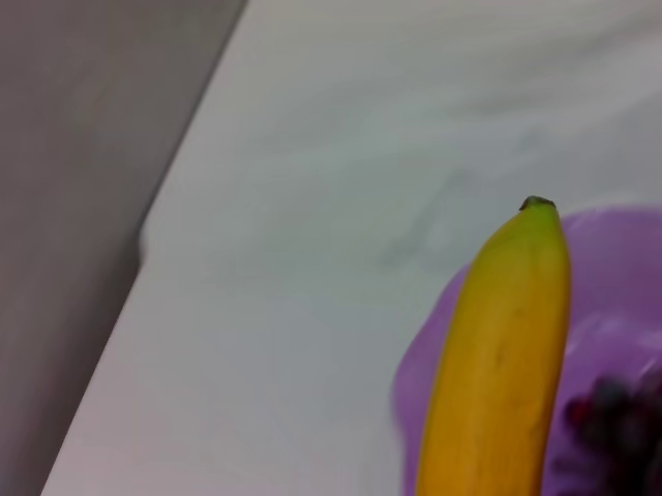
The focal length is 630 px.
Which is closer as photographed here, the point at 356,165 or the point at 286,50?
the point at 356,165

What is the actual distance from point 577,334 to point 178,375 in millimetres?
282

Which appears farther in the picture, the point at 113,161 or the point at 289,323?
the point at 113,161

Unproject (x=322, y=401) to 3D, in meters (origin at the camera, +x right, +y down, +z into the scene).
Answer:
(-0.001, 0.098, 0.408)

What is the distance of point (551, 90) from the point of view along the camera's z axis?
465 mm

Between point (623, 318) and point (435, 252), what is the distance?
0.13 m

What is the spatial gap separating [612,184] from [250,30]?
489 mm

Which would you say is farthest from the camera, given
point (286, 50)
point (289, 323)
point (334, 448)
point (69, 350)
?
point (286, 50)

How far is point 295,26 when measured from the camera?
2.289 ft

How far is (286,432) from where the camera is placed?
1.333 feet

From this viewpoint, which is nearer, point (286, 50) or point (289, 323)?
point (289, 323)

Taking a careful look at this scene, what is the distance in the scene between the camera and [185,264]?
556 mm

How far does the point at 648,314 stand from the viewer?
1.139 ft

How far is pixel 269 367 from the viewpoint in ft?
1.45

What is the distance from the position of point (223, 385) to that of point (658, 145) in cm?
32.7

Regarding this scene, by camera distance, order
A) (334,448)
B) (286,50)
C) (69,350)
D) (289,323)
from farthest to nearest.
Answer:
(286,50)
(69,350)
(289,323)
(334,448)

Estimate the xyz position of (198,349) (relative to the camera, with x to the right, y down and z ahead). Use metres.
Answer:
(-0.096, 0.076, 0.482)

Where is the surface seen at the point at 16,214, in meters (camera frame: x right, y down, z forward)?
(-0.251, -0.030, 0.518)

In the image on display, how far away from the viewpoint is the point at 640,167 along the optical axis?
0.39 meters

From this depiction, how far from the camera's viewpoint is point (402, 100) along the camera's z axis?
0.54 m

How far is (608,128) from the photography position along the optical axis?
42.3cm

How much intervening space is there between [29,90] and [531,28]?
41.3 cm

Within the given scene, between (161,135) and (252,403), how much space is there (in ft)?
1.15
